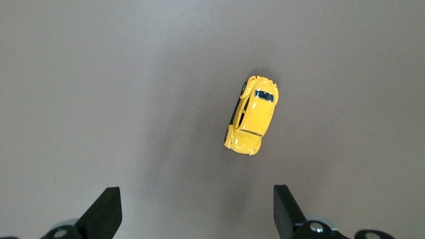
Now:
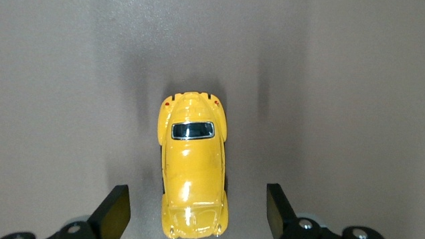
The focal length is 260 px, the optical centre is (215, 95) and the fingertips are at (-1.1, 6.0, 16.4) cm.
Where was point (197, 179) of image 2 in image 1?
[257, 120]
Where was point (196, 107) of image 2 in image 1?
[267, 85]
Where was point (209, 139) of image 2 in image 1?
[270, 102]
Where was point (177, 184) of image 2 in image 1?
[247, 118]
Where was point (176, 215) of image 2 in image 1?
[237, 135]
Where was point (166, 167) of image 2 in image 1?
[245, 108]
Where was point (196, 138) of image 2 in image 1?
[265, 99]
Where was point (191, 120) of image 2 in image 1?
[265, 90]
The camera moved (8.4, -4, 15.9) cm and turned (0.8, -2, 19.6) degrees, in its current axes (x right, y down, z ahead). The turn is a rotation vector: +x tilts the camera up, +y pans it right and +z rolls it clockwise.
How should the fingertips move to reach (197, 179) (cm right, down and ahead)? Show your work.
Same point in image 1: (257, 120)
Lens distortion: small
Corrected for the turn = (257, 120) rotated by (-0.8, 2, -19.6) degrees = (273, 107)
Parallax in x = 273 - 197 = 76 px
Pixels from centre = 273 - 215 = 58 px
Depth = (focal length · move right - pixels from centre · move ahead) / parallax = (260 · 8.4 - 58 · 15.9) / 76 = (2184 - 922.2) / 76 = 1261.8 / 76 = 16.6 cm
Right of the camera = (x - centre x) · depth / focal length = (197 - 215) · 16.6 / 260 = -1.1 cm
Down from the camera = (y - centre y) · depth / focal length = (179 - 95) · 16.6 / 260 = 5.4 cm
From the fingertips = (right, down, depth) - fingertips = (-1.1, 5.4, 16.6) - (-1.1, 6.0, 16.4) = (0.0, -0.6, 0.2) cm
Between the fingers? yes
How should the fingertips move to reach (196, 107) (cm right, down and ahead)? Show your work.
Same point in image 1: (267, 85)
Lens distortion: small
Corrected for the turn = (267, 85) rotated by (-0.8, 2, -19.6) degrees = (270, 70)
Parallax in x = 270 - 196 = 74 px
Pixels from centre = 270 - 215 = 55 px
Depth = (focal length · move right - pixels from centre · move ahead) / parallax = (260 · 8.4 - 55 · 15.9) / 74 = (2184 - 874.5) / 74 = 1309.5 / 74 = 17.7 cm
Right of the camera = (x - centre x) · depth / focal length = (196 - 215) · 17.7 / 260 = -1.3 cm
Down from the camera = (y - centre y) · depth / focal length = (107 - 95) · 17.7 / 260 = 0.8 cm
From the fingertips = (right, down, depth) - fingertips = (-1.3, 0.8, 17.7) - (-1.1, 6.0, 16.4) = (-0.2, -5.2, 1.3) cm
Between the fingers? no
